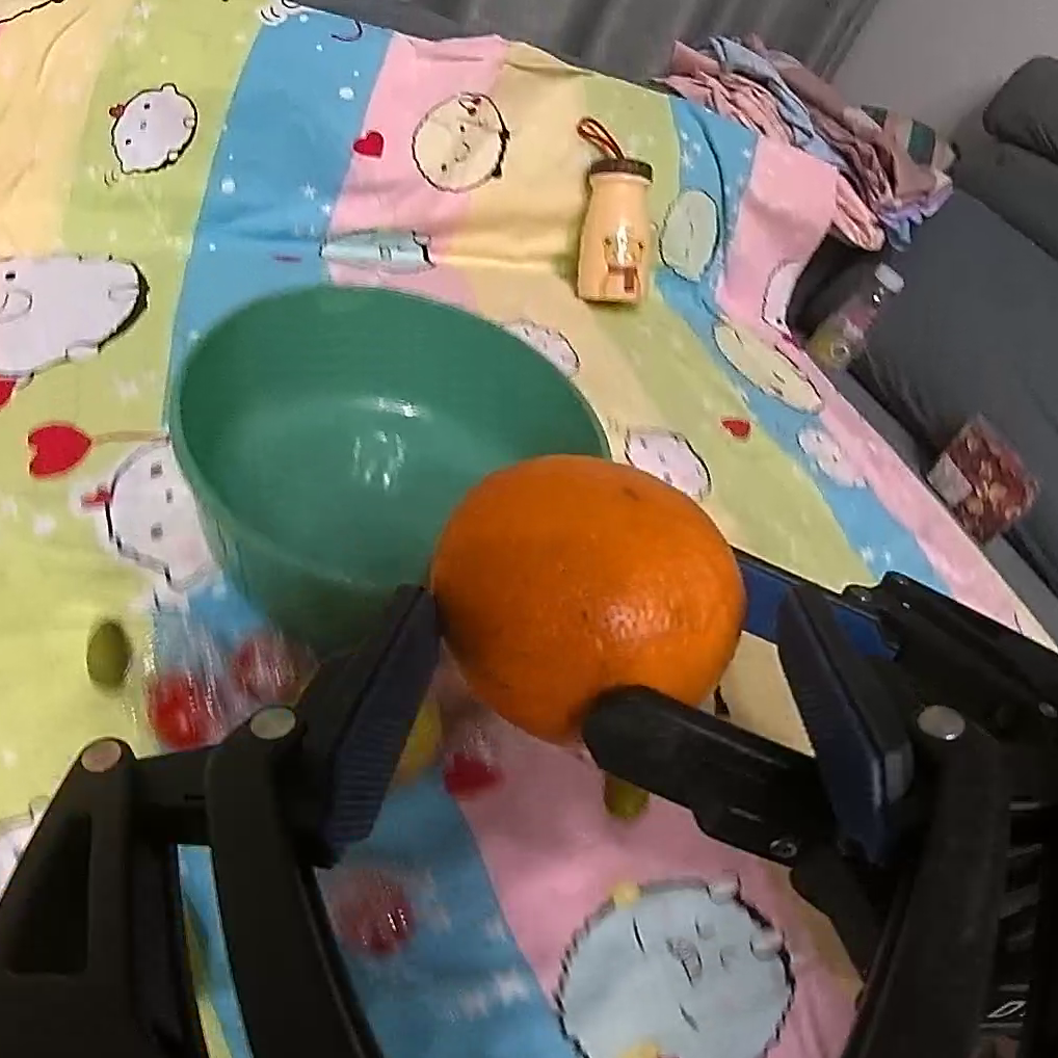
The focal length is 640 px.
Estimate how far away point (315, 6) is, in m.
0.439
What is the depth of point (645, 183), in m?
0.586
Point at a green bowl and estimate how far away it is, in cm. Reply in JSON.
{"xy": [336, 423], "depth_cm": 34.4}
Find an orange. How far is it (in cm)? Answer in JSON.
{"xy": [578, 578], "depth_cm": 10.9}
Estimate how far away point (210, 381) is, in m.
0.255
